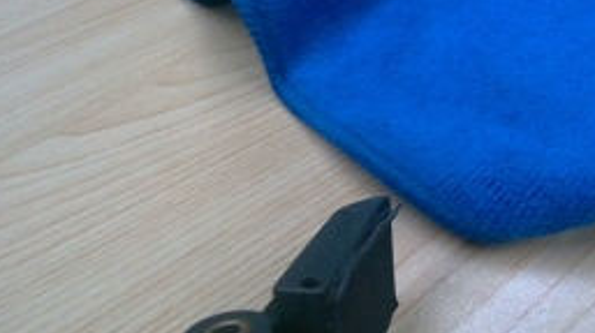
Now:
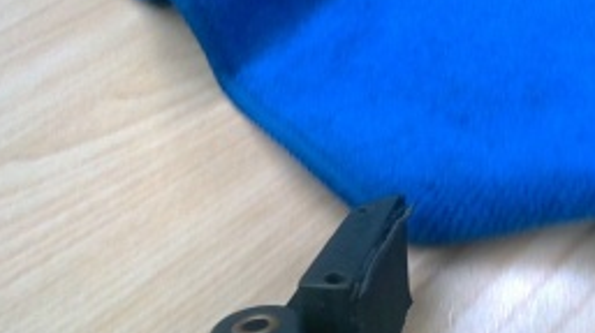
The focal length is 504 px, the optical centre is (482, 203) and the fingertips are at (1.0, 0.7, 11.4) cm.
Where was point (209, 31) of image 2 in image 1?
[266, 34]
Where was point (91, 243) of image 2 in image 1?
[128, 218]
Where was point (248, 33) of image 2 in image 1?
[302, 38]
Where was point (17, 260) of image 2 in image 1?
[56, 228]
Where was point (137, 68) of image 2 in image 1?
[181, 58]
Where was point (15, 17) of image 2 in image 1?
[63, 2]
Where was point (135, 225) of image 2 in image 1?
[171, 203]
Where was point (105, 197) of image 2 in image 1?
[143, 176]
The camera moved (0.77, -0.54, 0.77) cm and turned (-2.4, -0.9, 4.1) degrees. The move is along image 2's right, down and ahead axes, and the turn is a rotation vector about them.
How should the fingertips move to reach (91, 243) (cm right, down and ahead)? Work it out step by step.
Match in image 1: (128, 218)
Lens distortion: small
With the camera's turn undone = (128, 218) rotated by (2.4, 0.9, -4.1) degrees = (141, 222)
Parallax in x = 141 − 91 = 50 px
Pixels from centre = 141 − 482 = -341 px
Depth = (focal length × move right − pixels from centre × move ahead) / parallax = (504 × 0.77 − (-341) × 0.77) / 50 = (388.08 − (-262.57)) / 50 = 650.65 / 50 = 13.0 cm
Right of the camera = (x − centre x) × depth / focal length = (91 − 482) × 13.0 / 504 = -10.1 cm
Down from the camera = (y − centre y) × depth / focal length = (243 − 203) × 13.0 / 504 = 1.0 cm
Offset = (right, down, depth) − fingertips = (-10.1, 1.0, 13.0) − (1.0, 0.7, 11.4) = (-11.1, 0.3, 1.6) cm
Is that point where the fingertips would close? no
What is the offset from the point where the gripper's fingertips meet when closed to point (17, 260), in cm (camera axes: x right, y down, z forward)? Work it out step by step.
Match in image 1: (56, 228)
Lens distortion: small
With the camera's turn undone = (56, 228) rotated by (2.4, 0.9, -4.1) degrees = (72, 236)
Parallax in x = 72 − 17 = 55 px
Pixels from centre = 72 − 482 = -410 px
Depth = (focal length × move right − pixels from centre × move ahead) / parallax = (504 × 0.77 − (-410) × 0.77) / 55 = (388.08 − (-315.7)) / 55 = 703.78 / 55 = 12.8 cm
Right of the camera = (x − centre x) × depth / focal length = (17 − 482) × 12.8 / 504 = -11.8 cm
Down from the camera = (y − centre y) × depth / focal length = (260 − 203) × 12.8 / 504 = 1.4 cm
Offset = (right, down, depth) − fingertips = (-11.8, 1.4, 12.8) − (1.0, 0.7, 11.4) = (-12.8, 0.7, 1.4) cm
Is that point where the fingertips would close? no
